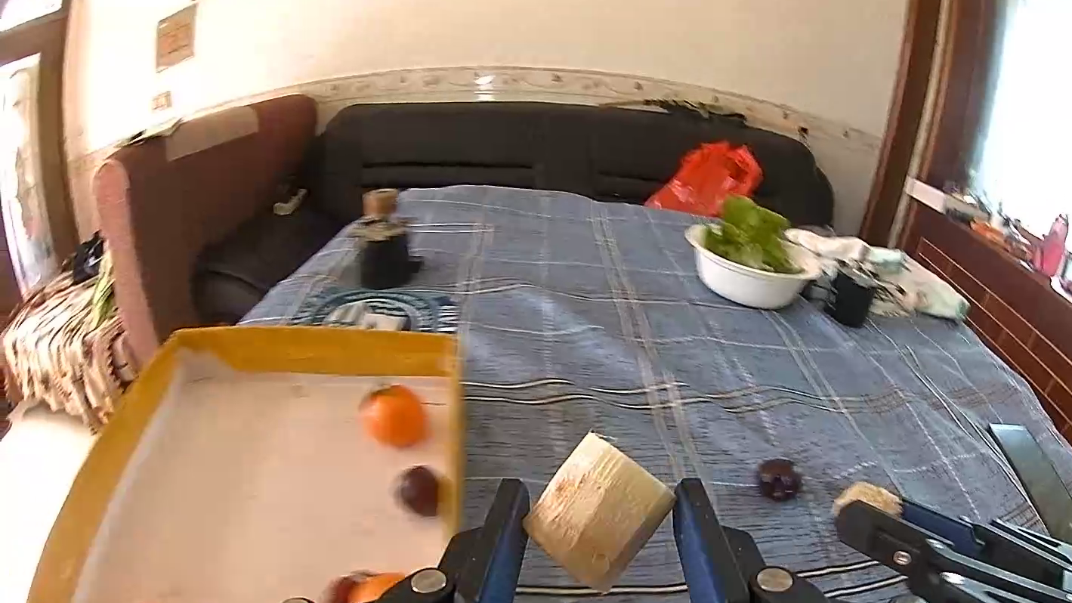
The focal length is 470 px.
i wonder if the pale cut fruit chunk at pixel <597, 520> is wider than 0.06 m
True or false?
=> false
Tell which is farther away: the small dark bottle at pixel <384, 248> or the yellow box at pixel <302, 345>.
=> the small dark bottle
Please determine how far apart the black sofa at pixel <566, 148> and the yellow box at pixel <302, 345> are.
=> approx. 133 cm
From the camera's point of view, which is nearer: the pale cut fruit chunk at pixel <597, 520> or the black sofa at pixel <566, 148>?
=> the pale cut fruit chunk
